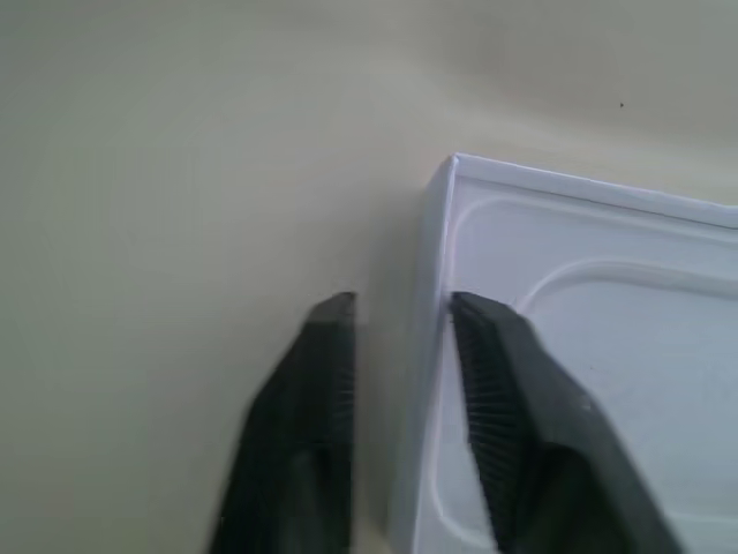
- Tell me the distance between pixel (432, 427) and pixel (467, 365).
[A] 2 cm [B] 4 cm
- A
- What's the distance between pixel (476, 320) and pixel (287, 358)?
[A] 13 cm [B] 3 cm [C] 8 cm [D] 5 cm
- B
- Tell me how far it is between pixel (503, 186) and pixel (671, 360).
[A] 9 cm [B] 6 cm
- B
